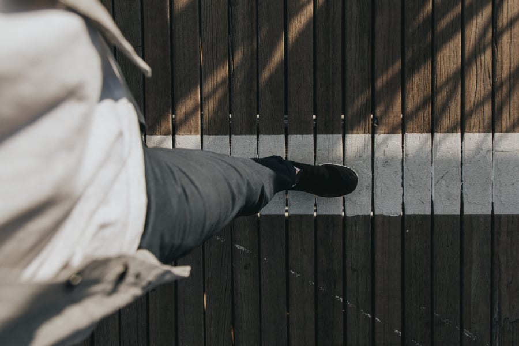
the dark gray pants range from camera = 89.9cm
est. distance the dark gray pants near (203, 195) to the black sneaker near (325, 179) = 56.1cm
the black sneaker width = 11.0cm
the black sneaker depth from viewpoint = 134.6cm
